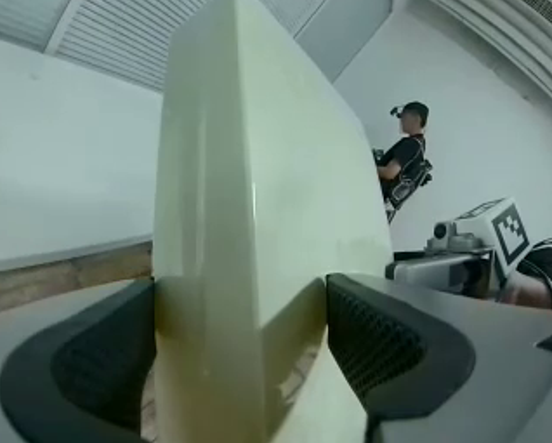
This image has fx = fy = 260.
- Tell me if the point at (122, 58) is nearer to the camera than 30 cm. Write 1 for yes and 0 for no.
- 0
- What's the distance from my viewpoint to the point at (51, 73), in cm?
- About 41.7 cm.
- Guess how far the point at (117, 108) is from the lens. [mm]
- About 565 mm.
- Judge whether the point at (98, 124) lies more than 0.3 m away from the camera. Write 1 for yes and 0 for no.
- 1
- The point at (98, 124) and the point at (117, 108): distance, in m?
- About 0.125 m.
